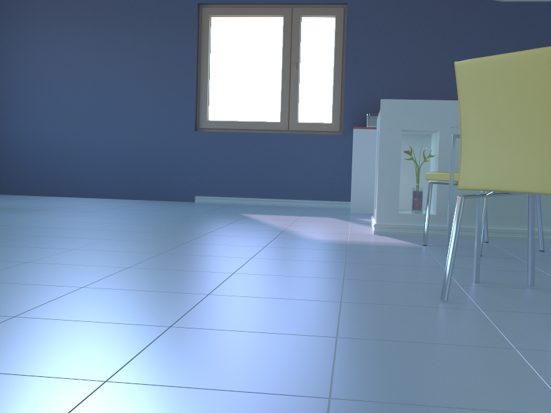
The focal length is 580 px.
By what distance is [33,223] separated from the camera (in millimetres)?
3474

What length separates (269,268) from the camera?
219cm

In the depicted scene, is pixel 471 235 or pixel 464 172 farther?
pixel 471 235

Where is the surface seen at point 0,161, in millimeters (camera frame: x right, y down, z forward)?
(-2857, -469, 6127)

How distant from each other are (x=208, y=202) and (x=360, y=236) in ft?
9.21

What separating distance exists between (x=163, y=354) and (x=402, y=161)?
112 inches

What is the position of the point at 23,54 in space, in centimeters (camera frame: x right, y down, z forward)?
(-258, -157, 602)

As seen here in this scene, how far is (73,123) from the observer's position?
19.7ft

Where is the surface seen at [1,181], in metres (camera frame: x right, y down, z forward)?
(-2.85, -0.26, 6.14)

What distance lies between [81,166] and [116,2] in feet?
5.55

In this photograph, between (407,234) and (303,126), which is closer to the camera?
(407,234)

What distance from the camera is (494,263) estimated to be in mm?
2445

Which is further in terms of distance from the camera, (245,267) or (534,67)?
(245,267)

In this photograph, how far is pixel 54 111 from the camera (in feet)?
19.7

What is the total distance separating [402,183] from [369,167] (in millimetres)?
1263

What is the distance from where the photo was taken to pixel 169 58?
5811 millimetres

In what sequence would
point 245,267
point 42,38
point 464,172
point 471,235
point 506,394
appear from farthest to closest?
1. point 42,38
2. point 471,235
3. point 245,267
4. point 464,172
5. point 506,394

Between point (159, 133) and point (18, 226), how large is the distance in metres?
2.71

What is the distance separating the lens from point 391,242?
3.06 metres

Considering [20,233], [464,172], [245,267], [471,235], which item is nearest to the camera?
[464,172]

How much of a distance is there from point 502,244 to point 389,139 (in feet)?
2.84

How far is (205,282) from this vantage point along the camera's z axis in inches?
74.4

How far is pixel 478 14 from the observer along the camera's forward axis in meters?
5.37
